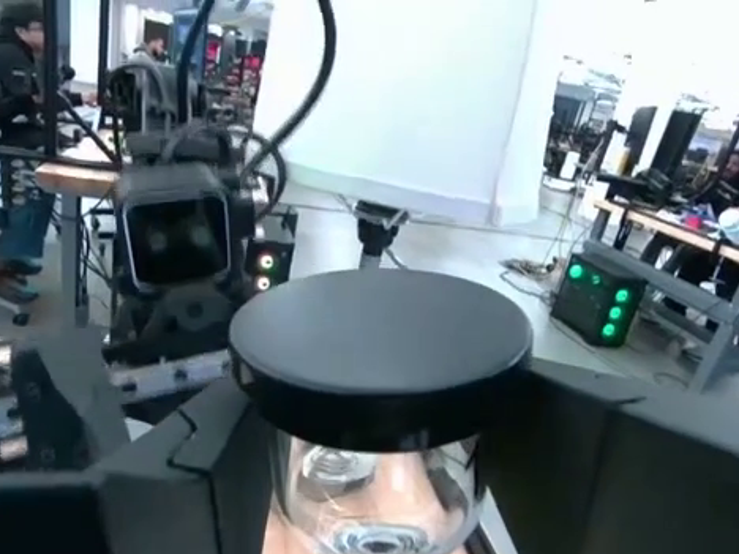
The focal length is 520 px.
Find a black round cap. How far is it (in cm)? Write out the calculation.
Position in the image: (379, 354)
Opposite edges: (232, 361), (528, 361)
Span in pixels = 528 - 232 = 296 px
True span: about 4.4 cm
Depth = focal length * true span / span in pixels = 520 * 4.4 / 296 = 7.7 cm
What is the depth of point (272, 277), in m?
2.729
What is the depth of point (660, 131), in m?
3.560
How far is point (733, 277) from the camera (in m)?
2.758
